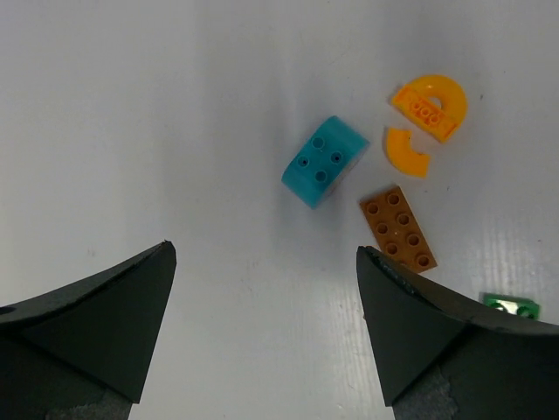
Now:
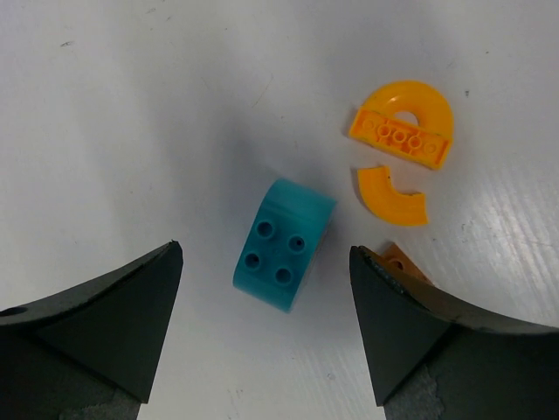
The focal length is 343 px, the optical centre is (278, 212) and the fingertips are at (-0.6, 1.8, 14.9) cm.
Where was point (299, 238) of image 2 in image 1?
[338, 155]
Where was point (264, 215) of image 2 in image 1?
[319, 134]
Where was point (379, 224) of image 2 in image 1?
[391, 169]
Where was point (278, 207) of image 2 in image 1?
[329, 133]
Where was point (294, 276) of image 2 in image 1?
[328, 178]
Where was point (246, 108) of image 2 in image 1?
[323, 63]
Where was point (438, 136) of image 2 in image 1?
[451, 119]
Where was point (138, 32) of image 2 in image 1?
out of view
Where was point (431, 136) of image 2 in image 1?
[447, 118]
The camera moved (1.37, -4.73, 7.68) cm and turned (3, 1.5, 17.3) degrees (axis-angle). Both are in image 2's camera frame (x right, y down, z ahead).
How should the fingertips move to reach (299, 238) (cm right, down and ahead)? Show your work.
Match in image 1: (338, 155)
Lens distortion: small
With the camera's turn undone = (338, 155) rotated by (-3, -1.5, -17.3) degrees = (312, 160)
Parallax in y = 160 - 238 = -78 px
Pixels from centre = 160 - 212 = -52 px
Depth = (focal length × move down - pixels from centre × move ahead) / parallax = (343 × (-4.73) - (-52) × 7.68) / (-78) = (-1622.39 - (-399.36)) / (-78) = -1223.03 / (-78) = 15.7 cm
Right of the camera = (x - centre x) × depth / focal length = (299 - 278) × 15.7 / 343 = 1.0 cm
Down from the camera = (y - centre y) × depth / focal length = (238 - 212) × 15.7 / 343 = 1.2 cm
From the fingertips = (right, down, depth) - fingertips = (1.0, 1.2, 15.7) - (-0.6, 1.8, 14.9) = (1.6, -0.6, 0.8) cm
Is that point where the fingertips would close? maybe
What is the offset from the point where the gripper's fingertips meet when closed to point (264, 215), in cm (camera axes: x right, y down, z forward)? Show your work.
Match in image 1: (319, 134)
Lens distortion: small
With the camera's turn undone = (319, 134) rotated by (-3, -1.5, -17.3) degrees = (288, 145)
Parallax in y = 145 - 215 = -70 px
Pixels from centre = 145 - 212 = -67 px
Depth = (focal length × move down - pixels from centre × move ahead) / parallax = (343 × (-4.73) - (-67) × 7.68) / (-70) = (-1622.39 - (-514.56)) / (-70) = -1107.83 / (-70) = 15.8 cm
Right of the camera = (x - centre x) × depth / focal length = (264 - 278) × 15.8 / 343 = -0.6 cm
Down from the camera = (y - centre y) × depth / focal length = (215 - 212) × 15.8 / 343 = 0.1 cm
From the fingertips = (right, down, depth) - fingertips = (-0.6, 0.1, 15.8) - (-0.6, 1.8, 14.9) = (0.0, -1.7, 0.9) cm
Is that point where the fingertips would close? no
